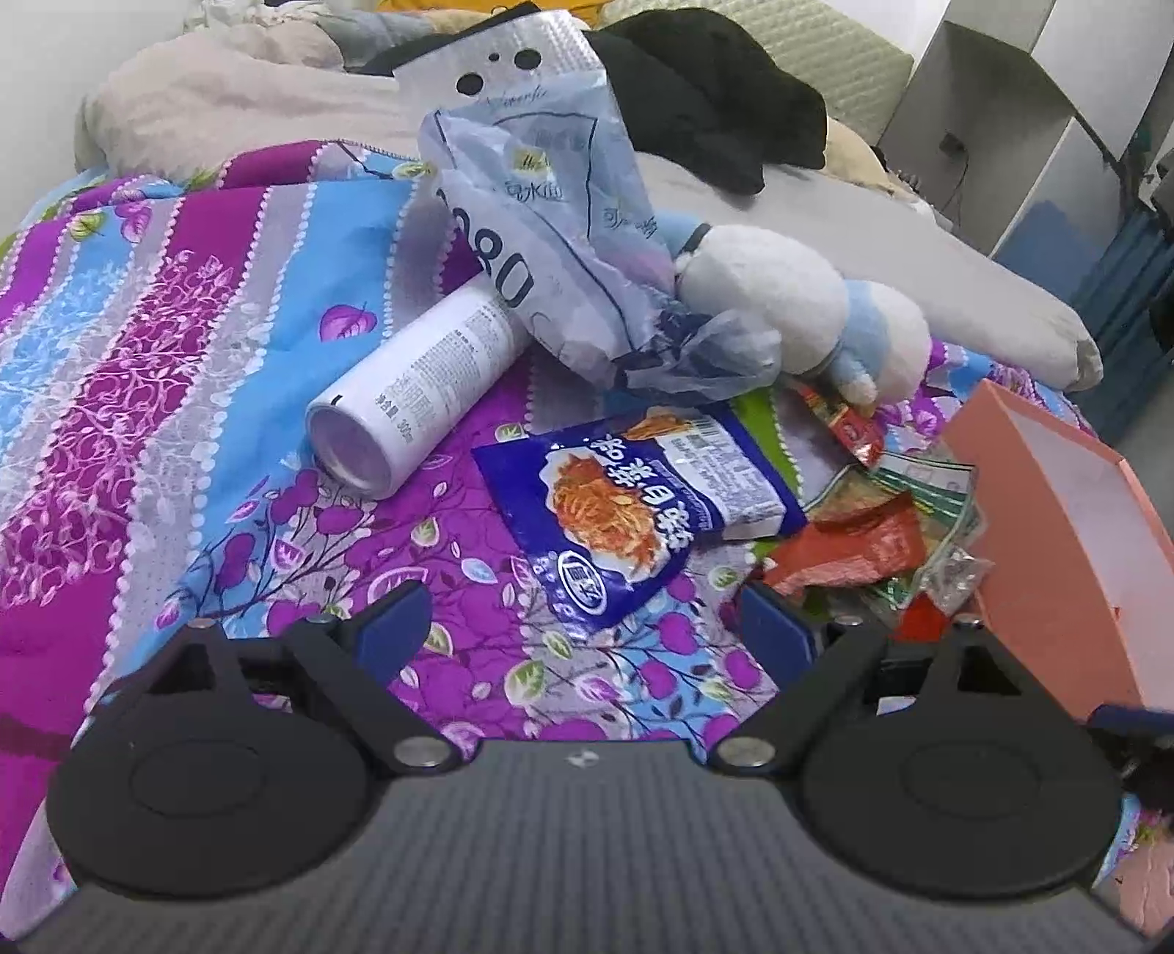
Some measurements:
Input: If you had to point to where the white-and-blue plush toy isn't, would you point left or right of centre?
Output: Left.
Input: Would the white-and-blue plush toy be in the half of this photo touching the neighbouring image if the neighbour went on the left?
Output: No.
